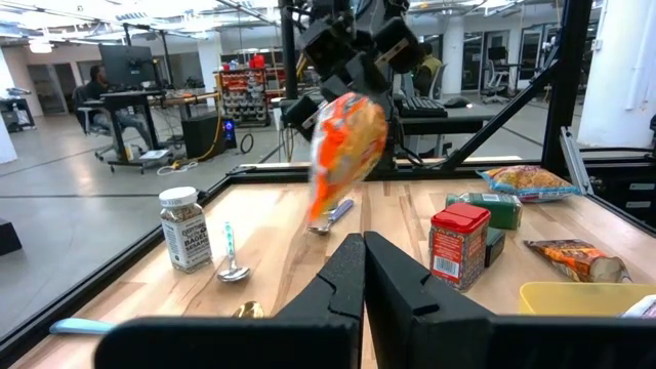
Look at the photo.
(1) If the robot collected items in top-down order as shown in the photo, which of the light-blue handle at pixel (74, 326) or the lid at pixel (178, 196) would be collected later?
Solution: The light-blue handle
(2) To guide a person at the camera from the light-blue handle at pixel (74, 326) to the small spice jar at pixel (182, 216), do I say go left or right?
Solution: Right
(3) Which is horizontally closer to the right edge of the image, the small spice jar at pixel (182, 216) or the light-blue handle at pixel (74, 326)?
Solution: The small spice jar
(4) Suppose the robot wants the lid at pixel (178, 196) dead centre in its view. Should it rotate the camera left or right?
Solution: Left
